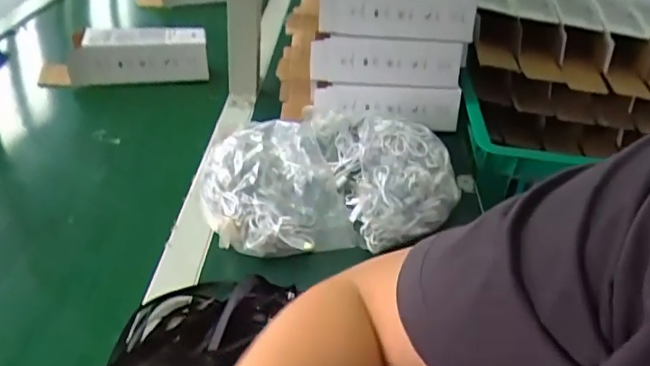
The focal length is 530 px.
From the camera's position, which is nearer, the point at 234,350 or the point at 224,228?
the point at 234,350

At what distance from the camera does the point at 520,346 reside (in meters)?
0.247

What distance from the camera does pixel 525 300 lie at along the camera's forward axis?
0.768 ft

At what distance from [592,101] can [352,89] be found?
0.340 meters

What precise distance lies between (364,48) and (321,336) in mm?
472

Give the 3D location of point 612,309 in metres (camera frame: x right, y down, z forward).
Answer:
(0.116, 0.051, 0.212)

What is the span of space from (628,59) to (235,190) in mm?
573

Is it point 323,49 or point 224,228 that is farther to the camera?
point 323,49

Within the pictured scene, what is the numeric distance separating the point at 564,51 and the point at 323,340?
609mm

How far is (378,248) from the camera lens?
21.04 inches

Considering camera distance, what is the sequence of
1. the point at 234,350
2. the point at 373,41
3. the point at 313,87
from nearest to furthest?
the point at 234,350, the point at 373,41, the point at 313,87

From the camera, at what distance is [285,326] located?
310 mm

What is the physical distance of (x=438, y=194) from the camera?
564mm

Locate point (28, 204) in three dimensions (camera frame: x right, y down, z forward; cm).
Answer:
(-50.5, 3.7, 89.7)

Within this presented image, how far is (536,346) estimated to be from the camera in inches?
9.61

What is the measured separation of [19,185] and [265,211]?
22.56 inches

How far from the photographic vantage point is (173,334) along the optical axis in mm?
435

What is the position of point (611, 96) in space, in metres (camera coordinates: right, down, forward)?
(0.398, -0.120, 0.732)

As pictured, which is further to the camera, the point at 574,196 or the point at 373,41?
the point at 373,41

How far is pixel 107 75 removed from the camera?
2.606 feet

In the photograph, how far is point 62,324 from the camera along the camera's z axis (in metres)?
1.005

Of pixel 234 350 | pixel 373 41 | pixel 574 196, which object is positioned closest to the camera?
pixel 574 196

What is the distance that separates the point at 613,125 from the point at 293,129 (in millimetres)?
489
